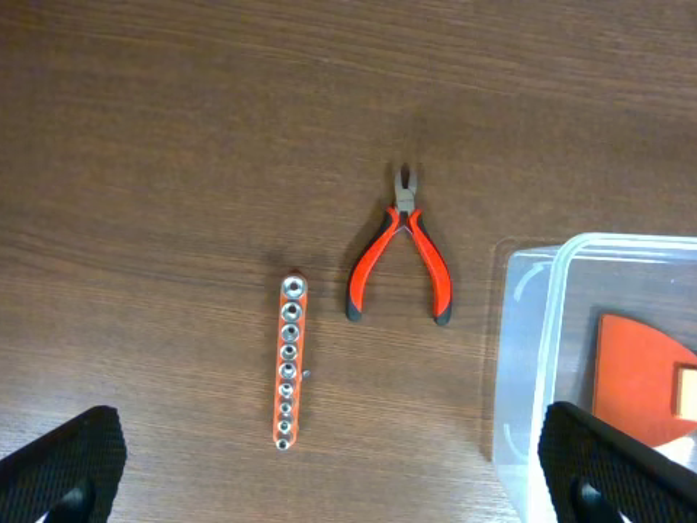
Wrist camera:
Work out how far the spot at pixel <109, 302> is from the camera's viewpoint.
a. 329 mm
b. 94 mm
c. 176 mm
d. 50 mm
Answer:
a
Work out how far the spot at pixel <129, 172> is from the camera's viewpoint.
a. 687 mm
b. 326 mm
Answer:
b
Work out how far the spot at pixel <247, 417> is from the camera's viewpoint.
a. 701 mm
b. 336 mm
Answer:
b
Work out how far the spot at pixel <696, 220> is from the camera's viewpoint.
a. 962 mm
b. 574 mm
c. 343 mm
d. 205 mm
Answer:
c
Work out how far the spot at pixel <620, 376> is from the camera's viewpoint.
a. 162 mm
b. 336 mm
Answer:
b
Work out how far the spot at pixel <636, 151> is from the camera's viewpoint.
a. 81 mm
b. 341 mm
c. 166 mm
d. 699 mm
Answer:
b
